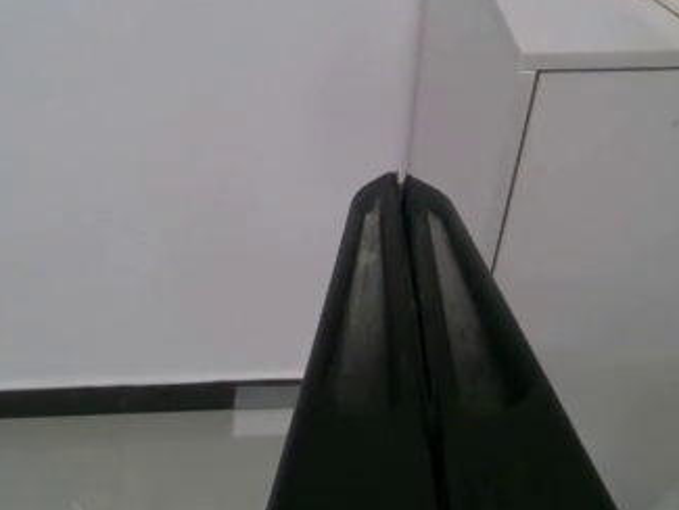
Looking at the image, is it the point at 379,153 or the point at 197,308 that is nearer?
the point at 379,153

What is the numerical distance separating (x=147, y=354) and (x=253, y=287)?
0.631 ft

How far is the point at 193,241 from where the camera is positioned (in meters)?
0.729

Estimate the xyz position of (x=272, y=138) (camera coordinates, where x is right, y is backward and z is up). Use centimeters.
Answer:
(-6.2, -63.5, 10.8)

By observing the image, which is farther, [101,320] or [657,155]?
[101,320]

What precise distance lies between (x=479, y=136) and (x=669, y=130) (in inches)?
3.75

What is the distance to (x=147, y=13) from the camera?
1.773 feet

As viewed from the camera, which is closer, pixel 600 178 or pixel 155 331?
pixel 600 178

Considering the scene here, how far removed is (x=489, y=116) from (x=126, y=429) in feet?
2.512

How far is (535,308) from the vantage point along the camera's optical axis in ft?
1.360

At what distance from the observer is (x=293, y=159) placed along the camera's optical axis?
0.655 m

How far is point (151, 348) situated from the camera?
2.845 feet

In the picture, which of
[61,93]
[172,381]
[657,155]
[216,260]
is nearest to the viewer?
[657,155]

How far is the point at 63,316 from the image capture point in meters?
0.814

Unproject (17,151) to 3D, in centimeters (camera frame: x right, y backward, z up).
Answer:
(-29.8, -63.2, 9.6)

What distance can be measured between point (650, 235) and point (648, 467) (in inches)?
13.39

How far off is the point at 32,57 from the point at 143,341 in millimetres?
401

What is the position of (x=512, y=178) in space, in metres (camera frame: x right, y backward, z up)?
(0.085, -0.335, 0.038)

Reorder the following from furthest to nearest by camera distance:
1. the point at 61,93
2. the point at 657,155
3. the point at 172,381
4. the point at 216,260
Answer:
1. the point at 172,381
2. the point at 216,260
3. the point at 61,93
4. the point at 657,155

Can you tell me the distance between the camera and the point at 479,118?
14.61 inches

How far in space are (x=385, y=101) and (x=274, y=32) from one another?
11.8 centimetres

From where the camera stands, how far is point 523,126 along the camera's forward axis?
31.3cm

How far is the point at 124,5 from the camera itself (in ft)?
1.755
